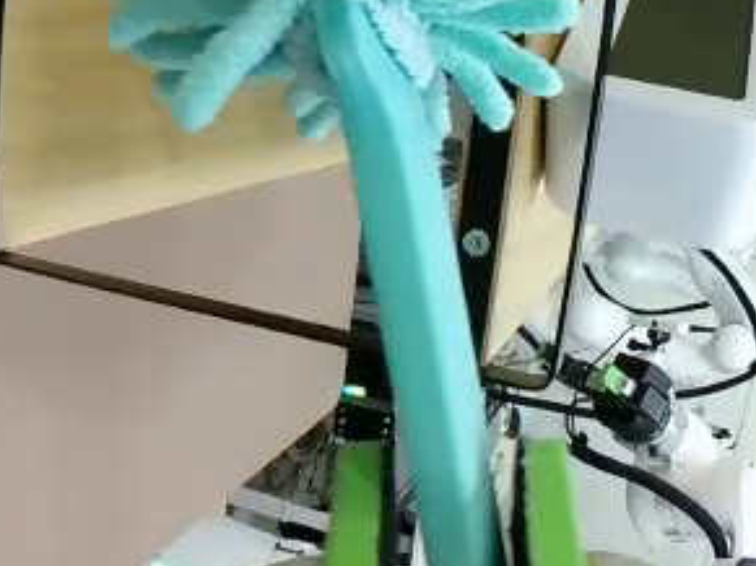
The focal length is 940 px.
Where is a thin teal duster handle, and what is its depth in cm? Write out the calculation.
Position in the image: (409, 245)
Edge pixels: (399, 420), (481, 403)
Size in the image = sqrt((481 - 399)**2 + (420 - 403)**2) = 84 px
True size ~ 1.1 cm
Depth = focal length * true size / size in the image = 940 * 1.1 / 84 = 12.3 cm
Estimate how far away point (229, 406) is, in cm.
88.7
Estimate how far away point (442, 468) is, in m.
0.13
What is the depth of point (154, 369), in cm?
74.3
